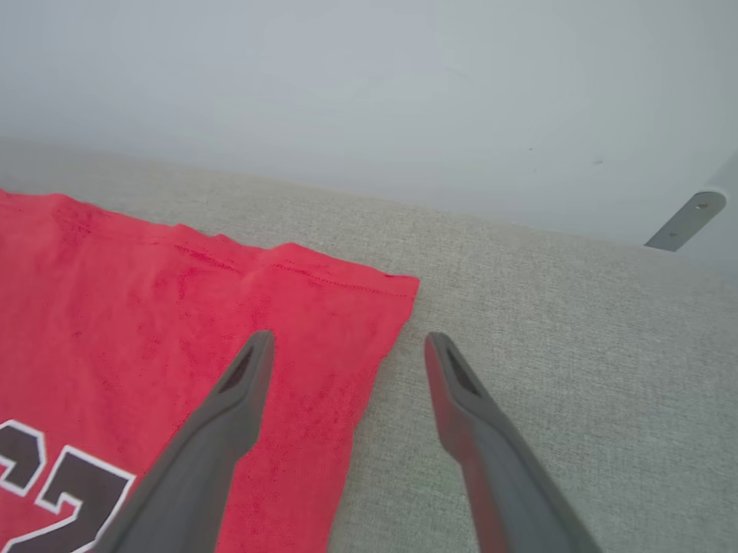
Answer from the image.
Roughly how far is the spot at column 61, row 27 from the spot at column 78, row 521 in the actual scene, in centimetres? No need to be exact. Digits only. 45
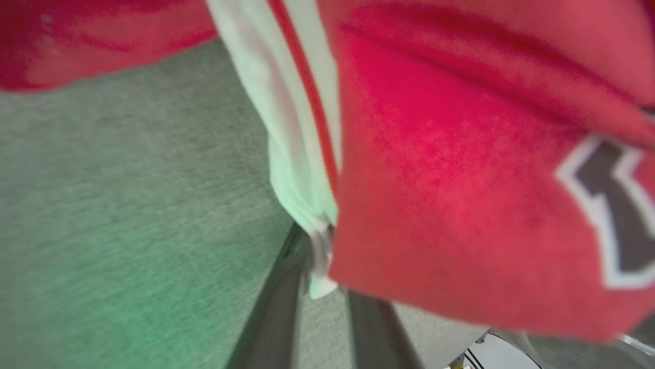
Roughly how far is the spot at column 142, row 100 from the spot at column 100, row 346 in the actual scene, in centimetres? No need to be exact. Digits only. 7
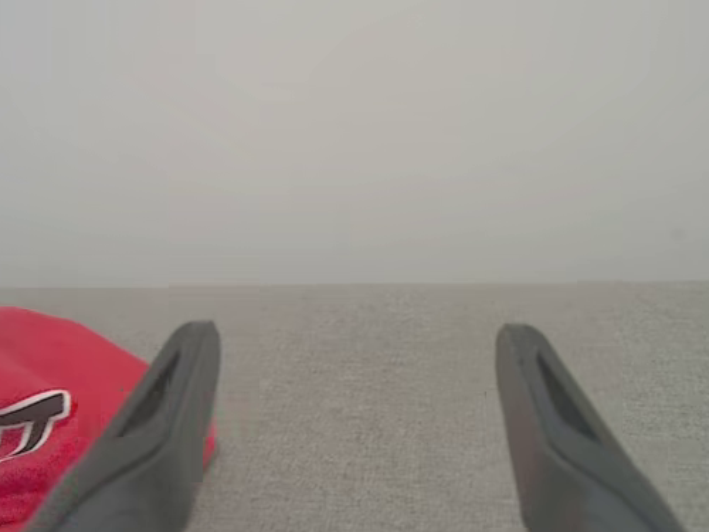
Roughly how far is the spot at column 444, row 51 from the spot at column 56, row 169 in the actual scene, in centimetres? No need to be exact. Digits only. 36
